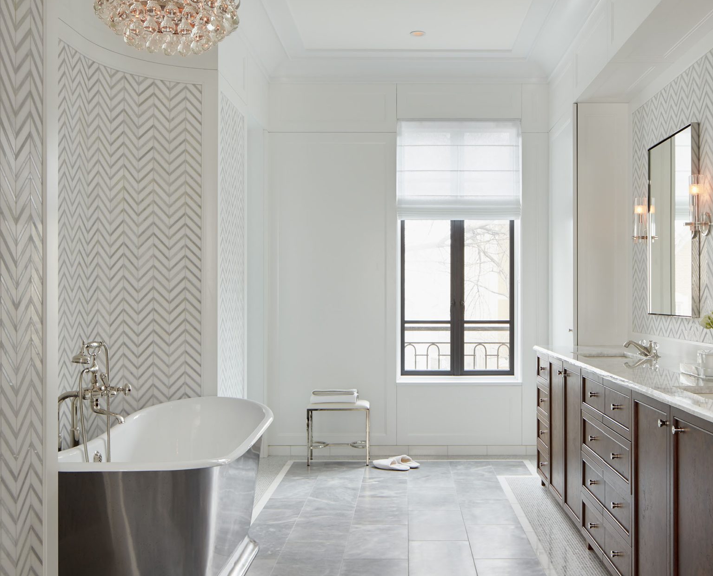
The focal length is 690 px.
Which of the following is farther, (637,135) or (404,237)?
(404,237)

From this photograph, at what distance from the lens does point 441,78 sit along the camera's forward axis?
17.5 ft

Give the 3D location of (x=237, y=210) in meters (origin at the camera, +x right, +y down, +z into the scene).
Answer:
(-0.76, -0.50, 4.58)

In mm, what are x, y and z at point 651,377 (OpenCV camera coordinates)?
(1137, 345, 2600)

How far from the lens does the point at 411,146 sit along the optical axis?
537 cm

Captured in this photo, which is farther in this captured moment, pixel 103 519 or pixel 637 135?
pixel 637 135

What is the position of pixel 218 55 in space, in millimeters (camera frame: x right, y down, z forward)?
(-766, -1296, 4011)

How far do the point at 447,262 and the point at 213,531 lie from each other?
3.39m

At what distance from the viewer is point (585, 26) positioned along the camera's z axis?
4.14m

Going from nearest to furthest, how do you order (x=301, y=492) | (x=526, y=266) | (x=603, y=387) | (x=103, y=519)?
(x=103, y=519)
(x=603, y=387)
(x=301, y=492)
(x=526, y=266)

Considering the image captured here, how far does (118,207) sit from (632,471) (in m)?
2.93

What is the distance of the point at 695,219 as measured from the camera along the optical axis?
10.6 feet

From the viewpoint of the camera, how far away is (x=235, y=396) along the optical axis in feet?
14.7

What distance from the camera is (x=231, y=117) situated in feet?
14.5

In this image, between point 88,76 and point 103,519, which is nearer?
point 103,519

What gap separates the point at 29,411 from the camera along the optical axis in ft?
6.82

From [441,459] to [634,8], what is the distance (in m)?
3.35

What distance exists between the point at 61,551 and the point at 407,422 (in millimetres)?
3263

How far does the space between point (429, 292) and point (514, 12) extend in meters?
2.14

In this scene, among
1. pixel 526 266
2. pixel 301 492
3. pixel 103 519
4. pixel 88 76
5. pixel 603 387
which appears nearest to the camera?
pixel 103 519

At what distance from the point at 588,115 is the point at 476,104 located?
1.07 m

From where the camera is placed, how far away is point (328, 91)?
5.41 meters

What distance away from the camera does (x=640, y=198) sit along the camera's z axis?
416cm
